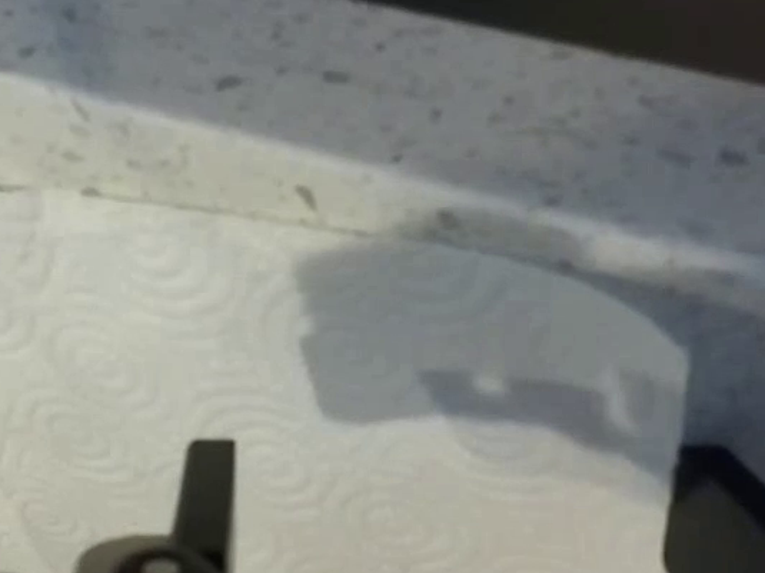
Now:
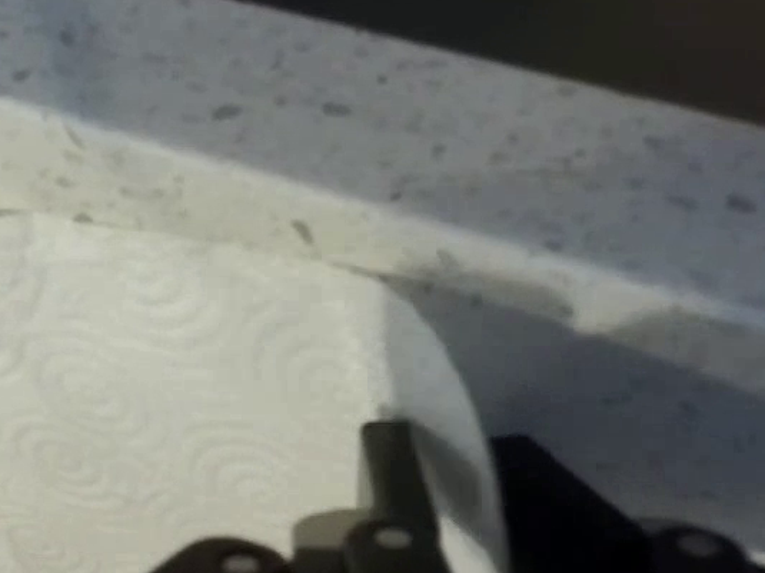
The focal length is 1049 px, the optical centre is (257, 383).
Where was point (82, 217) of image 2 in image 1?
[89, 191]
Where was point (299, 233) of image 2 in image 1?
[302, 198]
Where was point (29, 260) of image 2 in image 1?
[38, 235]
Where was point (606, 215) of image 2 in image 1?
[602, 171]
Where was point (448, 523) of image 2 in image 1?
moved
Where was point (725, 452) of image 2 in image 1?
[723, 401]
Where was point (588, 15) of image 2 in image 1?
out of view
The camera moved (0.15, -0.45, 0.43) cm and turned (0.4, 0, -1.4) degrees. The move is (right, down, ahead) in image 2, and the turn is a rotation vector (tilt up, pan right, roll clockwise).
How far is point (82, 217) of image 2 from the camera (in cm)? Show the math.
Same point in image 1: (89, 191)
Lens distortion: small
Without the rotation = (89, 191) rotated by (-0.4, 0, 1.4) degrees = (94, 195)
Shift in y = 195 − 217 = -22 px
Pixels from centre = 195 − 383 = -188 px
Depth = (focal length × move down − pixels from centre × move ahead) ÷ shift = (1049 × (-0.45) − (-188) × 0.43) ÷ (-22) = (-472.05 − (-80.84)) ÷ (-22) = -391.21 ÷ (-22) = 17.8 cm
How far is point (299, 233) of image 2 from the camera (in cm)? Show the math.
Same point in image 1: (302, 198)
Lens distortion: small
Without the rotation = (302, 198) rotated by (-0.4, 0, 1.4) degrees = (306, 207)
Shift in y = 207 − 233 = -26 px
Pixels from centre = 207 − 383 = -176 px
Depth = (focal length × move down − pixels from centre × move ahead) ÷ shift = (1049 × (-0.45) − (-176) × 0.43) ÷ (-26) = (-472.05 − (-75.68)) ÷ (-26) = -396.37 ÷ (-26) = 15.2 cm
